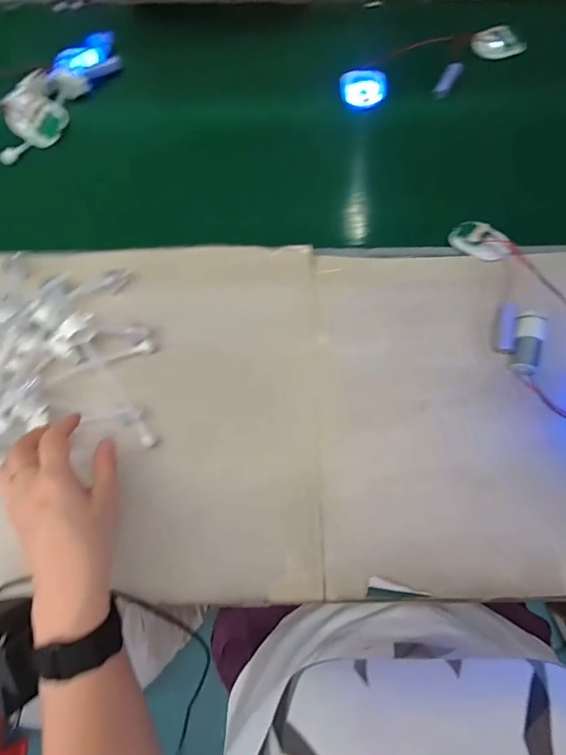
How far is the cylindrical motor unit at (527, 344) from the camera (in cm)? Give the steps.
Opposite edges: (534, 313), (521, 374)
Real span ≈ 6.1 cm
Span in pixels = √((534 − 521)² + (374 − 313)²) = 62 px
Focal length ≈ 430 px
Depth = focal length × real span / span in pixels = 430 × 6.1 / 62 = 42.3 cm
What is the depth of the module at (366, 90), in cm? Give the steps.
Opposite edges: (339, 89), (387, 89)
Real span ≈ 6.0 cm
Span in pixels = 387 − 339 = 48 px
Depth = focal length × real span / span in pixels = 430 × 6.0 / 48 = 53.8 cm
